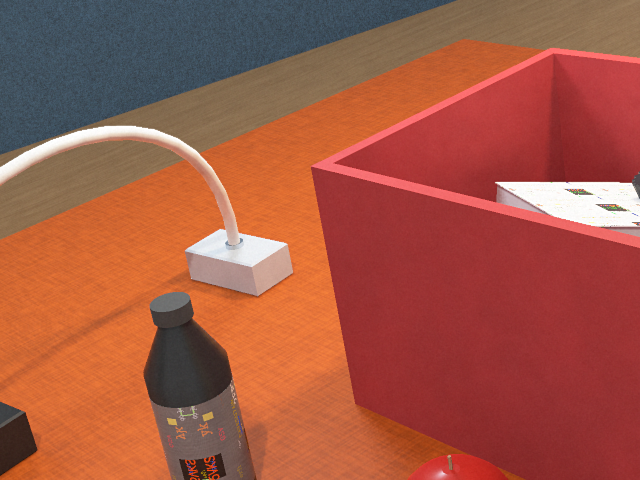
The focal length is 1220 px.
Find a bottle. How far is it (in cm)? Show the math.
Pixel: (194, 397)
Opposite edges: (150, 401), (233, 381)
Size in the image = √((233 − 150)² + (401 − 381)²) = 85 px
Real size ≈ 6.2 cm
Depth = focal length × real size / size in the image = 1220 × 6.2 / 85 = 89.0 cm
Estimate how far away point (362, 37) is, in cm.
493.3
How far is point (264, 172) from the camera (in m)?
1.572
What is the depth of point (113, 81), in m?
4.499
